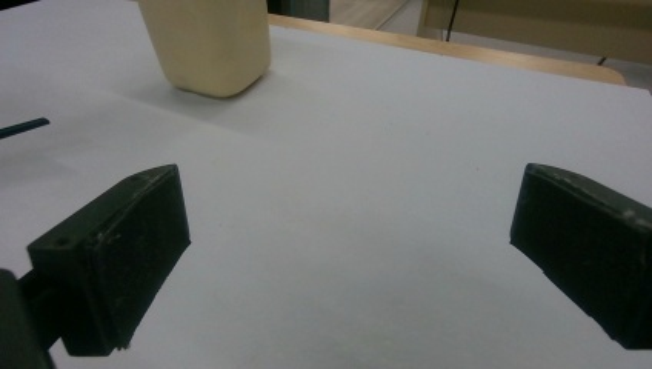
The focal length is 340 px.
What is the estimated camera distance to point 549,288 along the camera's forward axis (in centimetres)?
16.8

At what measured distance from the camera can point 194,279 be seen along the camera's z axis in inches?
6.78

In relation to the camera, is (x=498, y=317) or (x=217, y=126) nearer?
(x=498, y=317)

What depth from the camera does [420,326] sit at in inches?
6.06

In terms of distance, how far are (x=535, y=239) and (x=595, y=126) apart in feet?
0.855

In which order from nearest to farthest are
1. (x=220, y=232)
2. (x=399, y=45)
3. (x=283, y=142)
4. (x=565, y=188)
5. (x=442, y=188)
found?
(x=565, y=188) → (x=220, y=232) → (x=442, y=188) → (x=283, y=142) → (x=399, y=45)

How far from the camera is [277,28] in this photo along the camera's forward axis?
0.442 metres

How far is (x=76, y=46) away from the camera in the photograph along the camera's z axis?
15.43 inches

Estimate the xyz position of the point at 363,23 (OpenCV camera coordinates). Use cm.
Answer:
(27.9, -117.1, 243.2)

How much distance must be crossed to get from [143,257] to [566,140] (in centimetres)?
29.9

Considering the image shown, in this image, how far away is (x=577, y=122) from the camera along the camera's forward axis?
0.911 ft

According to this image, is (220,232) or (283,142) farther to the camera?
(283,142)

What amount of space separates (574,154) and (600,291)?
0.223 m

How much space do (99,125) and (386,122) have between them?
23.8 cm

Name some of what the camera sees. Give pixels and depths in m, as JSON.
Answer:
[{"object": "cup", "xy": [206, 46], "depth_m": 0.265}]

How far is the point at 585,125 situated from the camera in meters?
0.274

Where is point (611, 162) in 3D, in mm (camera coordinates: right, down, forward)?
(206, -16, 239)

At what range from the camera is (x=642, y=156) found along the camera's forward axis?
24.5cm
